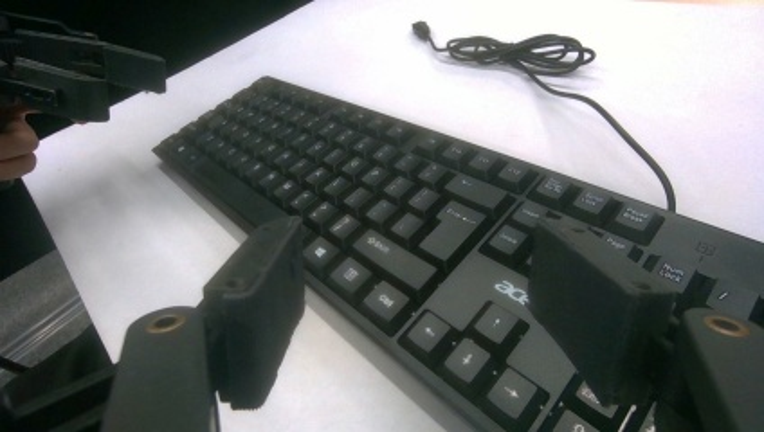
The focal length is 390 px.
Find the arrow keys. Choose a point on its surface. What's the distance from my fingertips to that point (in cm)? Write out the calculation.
Where the fingertips would meet: pixel (412, 238), depth ~ 11.2 cm
Arrow keys: pixel (478, 346), depth ~ 15.1 cm
Forward = object depth - fingertip depth = 15.1 - 11.2 = 3.9 cm
Right of the fingertips ~ 2.9 cm
Down from the fingertips ~ 4.4 cm
Distance = sqrt(forward**2 + right**2 + down**2) = sqrt(3.9**2 + 2.9**2 + 4.4**2) = 6.6 cm
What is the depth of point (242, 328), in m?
0.063
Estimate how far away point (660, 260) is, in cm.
15.8
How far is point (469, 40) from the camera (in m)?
0.360
